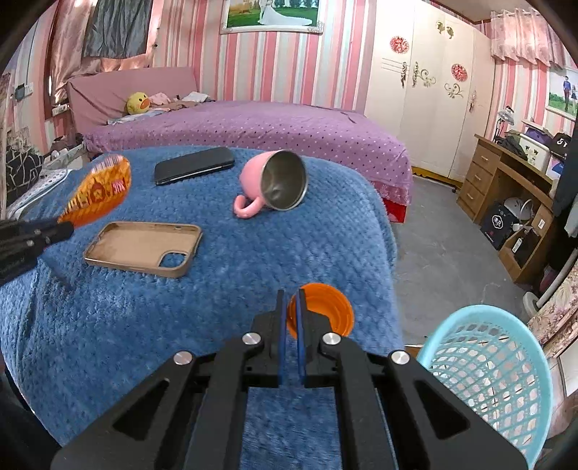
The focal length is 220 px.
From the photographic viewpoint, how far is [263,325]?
0.088 meters

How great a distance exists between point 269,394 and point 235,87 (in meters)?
3.186

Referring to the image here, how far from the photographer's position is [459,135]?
1785 millimetres

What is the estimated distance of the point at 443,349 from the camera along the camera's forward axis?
203 millimetres

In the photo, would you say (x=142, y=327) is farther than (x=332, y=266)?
No

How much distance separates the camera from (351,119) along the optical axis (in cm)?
138.9

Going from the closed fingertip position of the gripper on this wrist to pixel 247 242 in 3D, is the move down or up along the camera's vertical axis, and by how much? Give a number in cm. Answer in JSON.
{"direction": "up", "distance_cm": 3.2}

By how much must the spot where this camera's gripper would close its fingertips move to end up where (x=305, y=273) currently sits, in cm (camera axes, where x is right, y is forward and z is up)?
(1.3, 7.6, 0.3)

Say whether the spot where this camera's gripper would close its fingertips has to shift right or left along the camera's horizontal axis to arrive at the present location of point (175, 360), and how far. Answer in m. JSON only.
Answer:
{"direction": "left", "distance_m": 0.038}

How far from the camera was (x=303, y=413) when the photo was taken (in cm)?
10.9

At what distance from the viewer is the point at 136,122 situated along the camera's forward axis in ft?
3.660

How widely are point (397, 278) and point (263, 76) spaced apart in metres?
2.769

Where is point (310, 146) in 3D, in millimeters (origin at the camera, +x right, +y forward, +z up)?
(92, 915, 399)

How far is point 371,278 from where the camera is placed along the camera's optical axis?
0.205m

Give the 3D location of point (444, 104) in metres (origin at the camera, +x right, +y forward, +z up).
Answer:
(1.661, 1.640, 1.433)

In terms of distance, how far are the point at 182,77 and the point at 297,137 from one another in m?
2.449

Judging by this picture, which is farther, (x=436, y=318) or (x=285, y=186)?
(x=436, y=318)

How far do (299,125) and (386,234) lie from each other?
773 mm

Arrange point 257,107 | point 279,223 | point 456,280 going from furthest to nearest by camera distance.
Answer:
1. point 257,107
2. point 456,280
3. point 279,223

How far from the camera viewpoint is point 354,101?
234.9 cm

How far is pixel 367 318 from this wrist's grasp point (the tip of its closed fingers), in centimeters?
8.3

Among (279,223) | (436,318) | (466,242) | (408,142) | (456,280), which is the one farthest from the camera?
(408,142)

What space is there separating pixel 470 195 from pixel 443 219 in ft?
1.899

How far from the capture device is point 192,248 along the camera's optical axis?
209 mm

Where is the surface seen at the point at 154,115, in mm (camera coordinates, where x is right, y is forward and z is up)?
(-1159, 1436, 1048)

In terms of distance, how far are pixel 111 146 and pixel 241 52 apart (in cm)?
218.3

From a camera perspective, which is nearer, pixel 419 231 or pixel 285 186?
pixel 285 186
